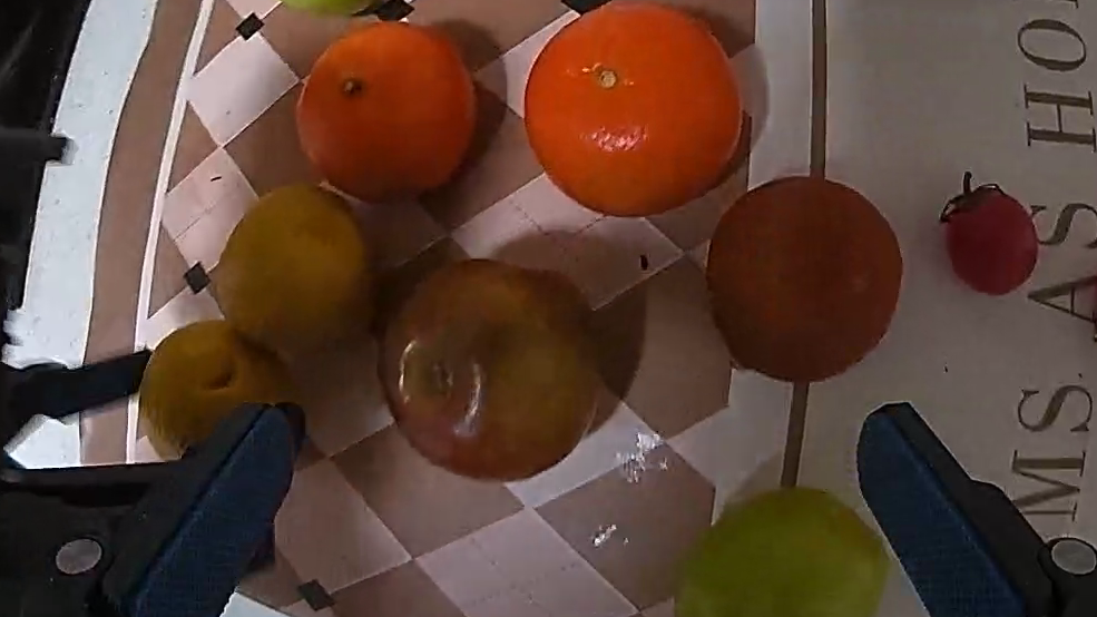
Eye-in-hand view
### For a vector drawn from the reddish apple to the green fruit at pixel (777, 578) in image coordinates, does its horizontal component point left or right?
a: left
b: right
b

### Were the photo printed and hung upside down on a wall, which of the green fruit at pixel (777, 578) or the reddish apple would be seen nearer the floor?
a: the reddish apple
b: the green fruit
a

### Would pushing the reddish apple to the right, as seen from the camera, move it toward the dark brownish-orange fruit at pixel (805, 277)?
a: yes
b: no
a

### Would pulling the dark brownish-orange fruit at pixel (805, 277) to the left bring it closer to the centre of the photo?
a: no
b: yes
b

